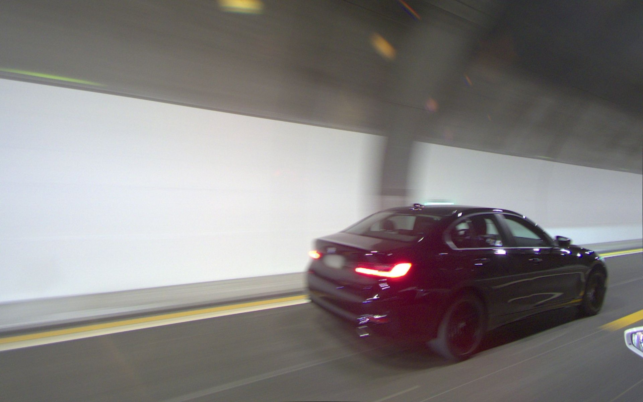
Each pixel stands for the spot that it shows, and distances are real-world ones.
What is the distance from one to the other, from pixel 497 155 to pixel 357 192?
17.7ft

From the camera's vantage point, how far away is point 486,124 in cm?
950

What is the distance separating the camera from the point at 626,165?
1491 cm

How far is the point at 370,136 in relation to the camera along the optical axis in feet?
25.6

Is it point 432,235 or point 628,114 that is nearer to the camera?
point 432,235

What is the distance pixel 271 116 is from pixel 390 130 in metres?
3.03

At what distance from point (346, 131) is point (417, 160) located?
240 cm

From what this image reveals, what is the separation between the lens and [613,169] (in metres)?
14.5

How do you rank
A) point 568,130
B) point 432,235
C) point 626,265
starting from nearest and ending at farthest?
point 432,235
point 626,265
point 568,130

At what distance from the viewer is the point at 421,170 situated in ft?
29.3

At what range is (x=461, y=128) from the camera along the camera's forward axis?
9.15 metres

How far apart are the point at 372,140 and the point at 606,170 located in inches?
502

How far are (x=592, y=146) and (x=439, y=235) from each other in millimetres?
13609

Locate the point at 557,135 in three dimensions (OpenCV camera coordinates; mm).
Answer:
(8100, -2273, 11443)

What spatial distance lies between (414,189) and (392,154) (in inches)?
48.7

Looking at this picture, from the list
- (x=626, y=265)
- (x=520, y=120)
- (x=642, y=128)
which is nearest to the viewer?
(x=626, y=265)

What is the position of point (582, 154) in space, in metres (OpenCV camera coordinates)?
(9.99, -1.83, 12.76)

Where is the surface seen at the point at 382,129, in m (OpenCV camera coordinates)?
(1.42, -1.72, 7.93)

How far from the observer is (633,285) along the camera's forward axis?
6287mm

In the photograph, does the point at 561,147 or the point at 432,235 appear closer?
the point at 432,235

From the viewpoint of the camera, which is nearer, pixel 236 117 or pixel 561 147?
pixel 236 117

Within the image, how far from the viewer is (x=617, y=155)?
46.5 feet

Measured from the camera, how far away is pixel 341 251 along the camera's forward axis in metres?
2.83
